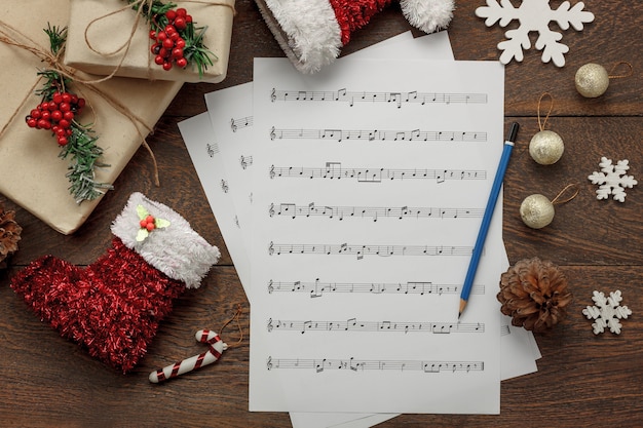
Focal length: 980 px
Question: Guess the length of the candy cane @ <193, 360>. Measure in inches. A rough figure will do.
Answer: approximately 3 inches

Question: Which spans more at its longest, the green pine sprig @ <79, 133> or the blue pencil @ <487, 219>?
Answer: the blue pencil

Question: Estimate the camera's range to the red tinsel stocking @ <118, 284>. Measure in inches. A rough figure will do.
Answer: approximately 31 inches

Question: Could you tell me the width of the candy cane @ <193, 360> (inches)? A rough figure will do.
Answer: approximately 1 inch

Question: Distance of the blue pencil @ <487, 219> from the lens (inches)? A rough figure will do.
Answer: approximately 32 inches

